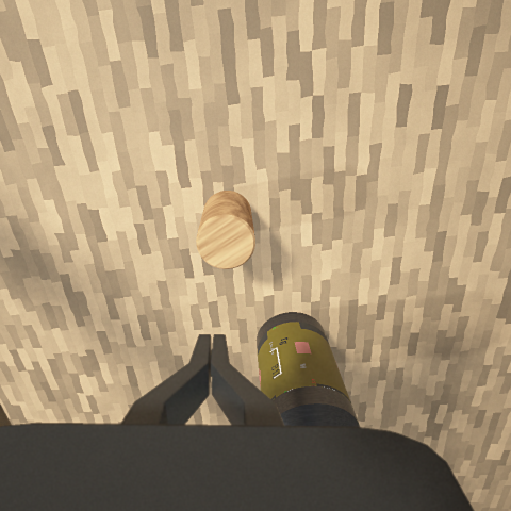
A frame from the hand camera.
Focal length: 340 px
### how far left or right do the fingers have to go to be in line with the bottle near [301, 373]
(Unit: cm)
5.7 centimeters to the right.

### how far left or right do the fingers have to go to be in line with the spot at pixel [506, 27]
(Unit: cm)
18.0 centimeters to the right.

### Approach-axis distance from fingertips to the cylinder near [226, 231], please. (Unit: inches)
Approx. 3.6 inches.

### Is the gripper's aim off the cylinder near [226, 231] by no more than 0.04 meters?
Yep.

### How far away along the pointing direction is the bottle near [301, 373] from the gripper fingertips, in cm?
Approx. 7.6 centimeters.

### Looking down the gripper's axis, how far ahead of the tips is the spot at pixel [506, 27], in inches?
Approx. 6.0 inches.

